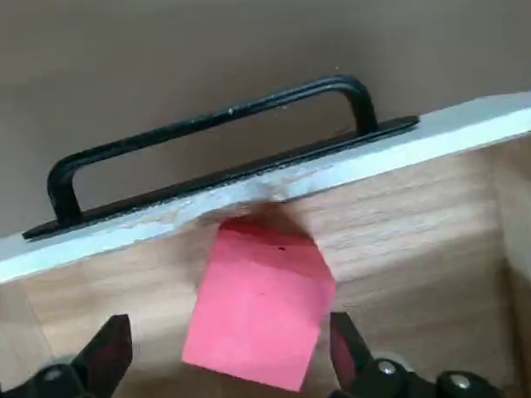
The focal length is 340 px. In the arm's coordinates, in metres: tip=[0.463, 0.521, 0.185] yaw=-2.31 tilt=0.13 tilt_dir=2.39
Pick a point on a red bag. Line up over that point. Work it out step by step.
Red bag: pixel (260, 313)
Where the gripper would land: (233, 315)
Gap right in the picture ~ 0.012 m
Gap up in the picture ~ 0.003 m
Picture right, in the arm's axes = (cos(yaw), sin(yaw)) = (cos(-2.31), sin(-2.31)) = (-0.674, -0.739)
Picture up, in the arm's axes = (-sin(yaw), cos(yaw)) = (0.739, -0.674)
Move = gap right * picture right + gap up * picture up = 0.012 * (-0.674, -0.739) + 0.003 * (0.739, -0.674) = (-0.006, -0.011) m
Goal = tip + move = (0.463, 0.521) + (-0.006, -0.011) = (0.457, 0.510) m
Distance to move = sqrt((-0.006)**2 + (-0.011)**2) = 0.013 m
Lined up already (within 0.02 m)? 0.013 < 0.02, so yes
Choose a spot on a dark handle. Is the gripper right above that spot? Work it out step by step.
Dark handle: pixel (206, 122)
Where the gripper would land: (233, 315)
Gap right in the picture ~ -0.014 m
Gap up in the picture ~ 0.086 m
Picture right, in the arm's axes = (cos(yaw), sin(yaw)) = (cos(-2.31), sin(-2.31)) = (-0.674, -0.739)
Picture up, in the arm's axes = (-sin(yaw), cos(yaw)) = (0.739, -0.674)
Move = gap right * picture right + gap up * picture up = -0.014 * (-0.674, -0.739) + 0.086 * (0.739, -0.674) = (0.073, -0.048) m
Goal = tip + move = (0.463, 0.521) + (0.073, -0.048) = (0.536, 0.473) m
Distance to move = sqrt(0.073**2 + (-0.048)**2) = 0.087 m
Lined up (within 0.02 m)? 0.087 >= 0.02, so no
